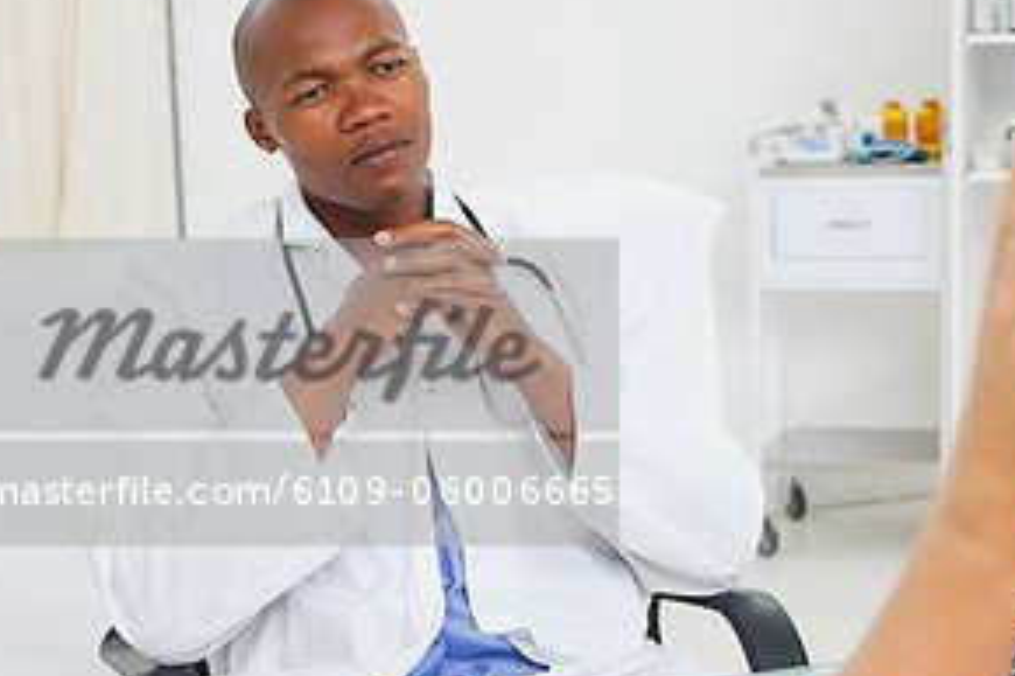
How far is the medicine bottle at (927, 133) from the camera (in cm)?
509.8
